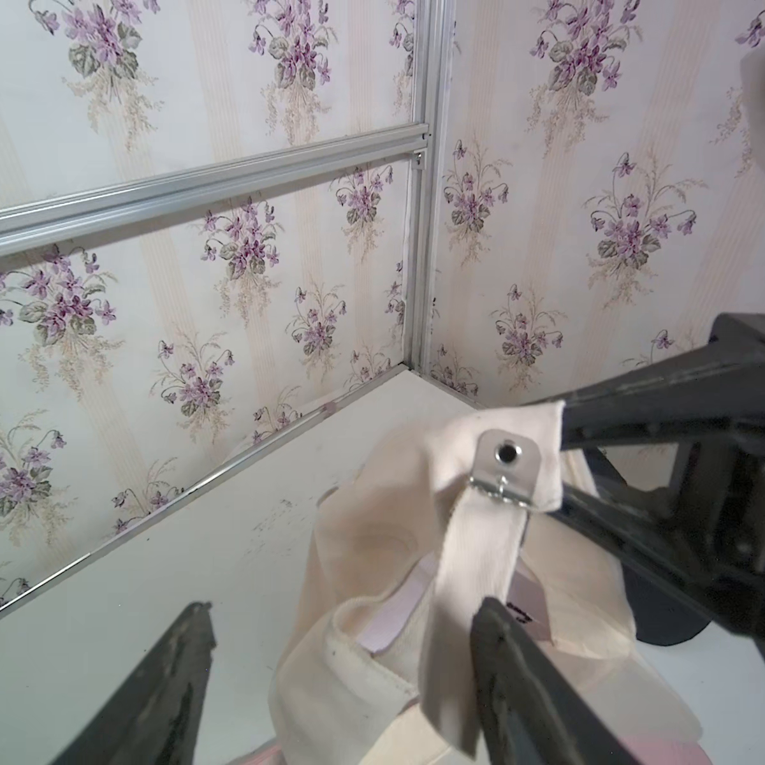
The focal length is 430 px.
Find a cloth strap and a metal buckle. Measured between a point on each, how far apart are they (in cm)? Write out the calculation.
Cloth strap: pixel (469, 582), depth ≈ 10.7 cm
Metal buckle: pixel (503, 473), depth ≈ 11.9 cm
Difference across the image ≈ 2.6 cm
Depth difference = 11.9 - 10.7 = 1.2 cm
Distance = √(difference across the image² + depth difference²) = √(2.6² + 1.2²) = 2.9 cm
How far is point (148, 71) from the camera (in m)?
0.437
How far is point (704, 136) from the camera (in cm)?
45.9
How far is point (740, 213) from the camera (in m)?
0.461
